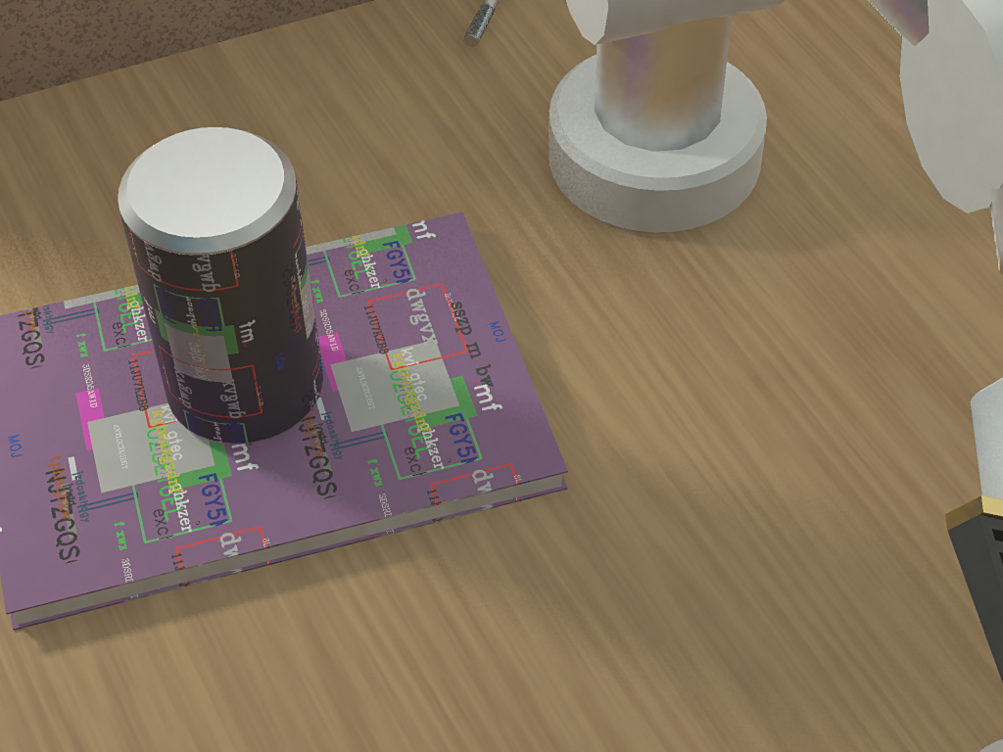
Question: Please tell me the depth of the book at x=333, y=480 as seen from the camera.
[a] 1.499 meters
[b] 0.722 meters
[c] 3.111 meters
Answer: [b]

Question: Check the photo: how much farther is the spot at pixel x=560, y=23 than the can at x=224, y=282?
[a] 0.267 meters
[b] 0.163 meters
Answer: [a]

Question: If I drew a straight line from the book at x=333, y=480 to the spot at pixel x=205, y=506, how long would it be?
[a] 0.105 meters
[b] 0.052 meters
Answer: [b]

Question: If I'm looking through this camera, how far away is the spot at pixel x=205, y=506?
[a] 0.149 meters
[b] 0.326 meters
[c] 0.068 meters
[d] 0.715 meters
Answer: [d]

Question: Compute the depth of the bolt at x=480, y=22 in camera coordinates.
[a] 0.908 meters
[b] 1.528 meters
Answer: [a]

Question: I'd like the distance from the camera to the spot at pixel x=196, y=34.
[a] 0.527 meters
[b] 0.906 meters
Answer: [b]

